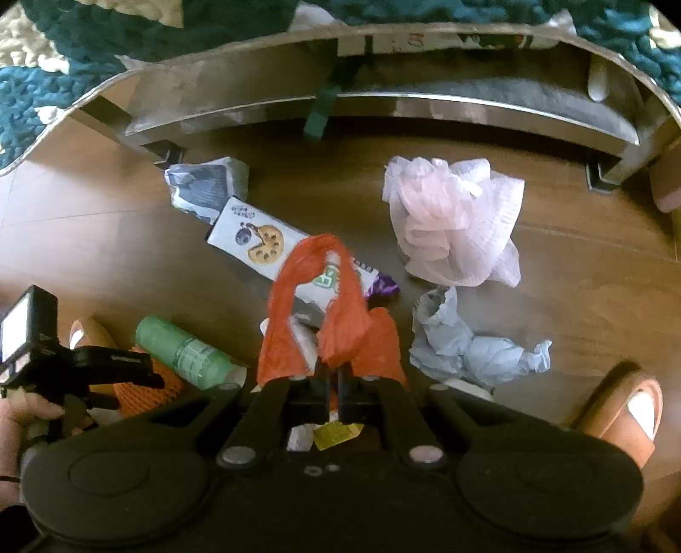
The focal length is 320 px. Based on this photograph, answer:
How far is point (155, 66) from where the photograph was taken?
15.6 cm

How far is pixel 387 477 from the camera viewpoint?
5.1 centimetres

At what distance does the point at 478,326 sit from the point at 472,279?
2.92 inches

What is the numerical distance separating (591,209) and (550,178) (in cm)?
6.1

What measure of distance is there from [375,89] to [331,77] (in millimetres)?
40

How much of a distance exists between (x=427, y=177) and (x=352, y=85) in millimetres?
100

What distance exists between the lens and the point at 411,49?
199mm

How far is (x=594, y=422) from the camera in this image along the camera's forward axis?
0.219 m

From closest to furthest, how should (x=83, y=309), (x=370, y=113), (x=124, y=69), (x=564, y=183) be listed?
(x=124, y=69), (x=370, y=113), (x=564, y=183), (x=83, y=309)

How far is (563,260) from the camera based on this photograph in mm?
265

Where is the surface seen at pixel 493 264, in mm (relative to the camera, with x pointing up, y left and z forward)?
(19, -118, 218)

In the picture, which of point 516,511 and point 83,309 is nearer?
point 516,511

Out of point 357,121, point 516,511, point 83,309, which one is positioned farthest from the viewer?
point 83,309

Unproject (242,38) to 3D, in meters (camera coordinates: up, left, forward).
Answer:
(0.146, 0.055, 0.135)

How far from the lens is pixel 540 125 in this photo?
195 millimetres

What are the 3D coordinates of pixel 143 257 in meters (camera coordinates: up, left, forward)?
(0.045, 0.277, 0.393)

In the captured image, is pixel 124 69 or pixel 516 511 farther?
pixel 124 69

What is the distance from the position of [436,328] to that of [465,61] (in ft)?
0.749

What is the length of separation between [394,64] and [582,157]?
24.5 centimetres

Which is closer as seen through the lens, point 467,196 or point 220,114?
point 467,196

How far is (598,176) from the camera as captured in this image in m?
0.239

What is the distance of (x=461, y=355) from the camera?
0.264 meters

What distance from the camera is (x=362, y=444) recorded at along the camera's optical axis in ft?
0.949
